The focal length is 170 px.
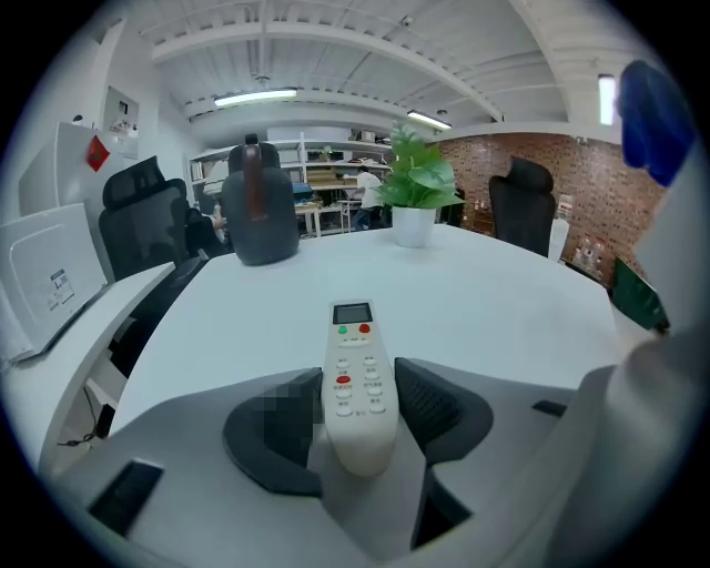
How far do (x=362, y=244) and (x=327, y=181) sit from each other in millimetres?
2959

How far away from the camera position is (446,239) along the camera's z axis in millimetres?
425

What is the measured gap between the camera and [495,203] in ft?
2.183

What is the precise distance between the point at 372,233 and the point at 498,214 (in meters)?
0.736

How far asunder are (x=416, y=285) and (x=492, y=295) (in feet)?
0.344

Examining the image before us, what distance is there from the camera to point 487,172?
9.275 ft

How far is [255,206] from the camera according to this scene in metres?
0.208

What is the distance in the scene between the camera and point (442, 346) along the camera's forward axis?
5.07 inches

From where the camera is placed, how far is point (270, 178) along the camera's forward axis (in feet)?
0.771

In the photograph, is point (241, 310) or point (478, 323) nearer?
point (478, 323)

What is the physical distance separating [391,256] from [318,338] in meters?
0.217

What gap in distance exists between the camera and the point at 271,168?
24.0 cm

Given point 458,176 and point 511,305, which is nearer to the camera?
point 511,305

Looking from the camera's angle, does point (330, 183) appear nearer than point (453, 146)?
Yes

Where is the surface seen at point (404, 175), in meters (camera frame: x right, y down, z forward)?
(0.083, -0.186, 0.263)

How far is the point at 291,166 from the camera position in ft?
7.780

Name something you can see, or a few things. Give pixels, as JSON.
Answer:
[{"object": "white remote control", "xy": [358, 382]}]

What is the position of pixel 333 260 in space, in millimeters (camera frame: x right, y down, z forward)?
(-44, -37, 301)
